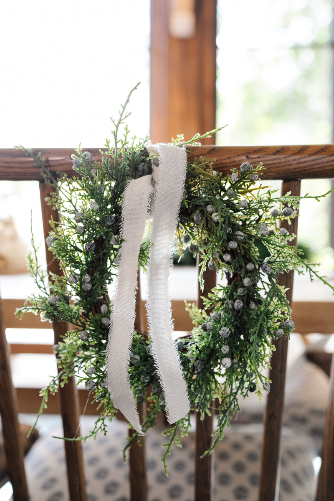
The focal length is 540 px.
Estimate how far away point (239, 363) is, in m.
0.509
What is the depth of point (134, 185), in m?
0.481
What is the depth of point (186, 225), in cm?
51.5
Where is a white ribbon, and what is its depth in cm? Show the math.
Location: (156, 286)
Opposite edges: (140, 433), (160, 144)
Size in pixels = sqrt((160 - 140)^2 + (433 - 144)^2) = 290 px
Real size: about 25.9 cm
Distance = focal length * real size / size in pixels = 540 * 25.9 / 290 = 48.2 cm
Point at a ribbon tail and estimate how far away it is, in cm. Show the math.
Location: (160, 278)
Opposite edges: (165, 144), (170, 423)
Size in pixels = sqrt((170 - 165)^2 + (423 - 144)^2) = 279 px
Real size: about 25.1 cm
Distance = focal length * real size / size in pixels = 540 * 25.1 / 279 = 48.6 cm
